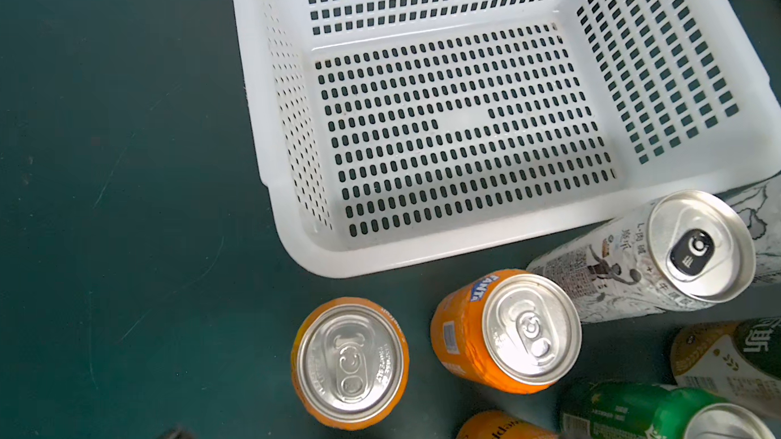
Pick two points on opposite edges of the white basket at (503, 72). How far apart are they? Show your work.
True size ≈ 34.1 cm
Opposite edges: (249, 105), (730, 8)
Size in pixels = √((730 - 249)² + (105 - 8)²) = 491 px
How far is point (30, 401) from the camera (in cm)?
28.0
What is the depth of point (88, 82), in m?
0.348
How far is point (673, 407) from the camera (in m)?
0.204
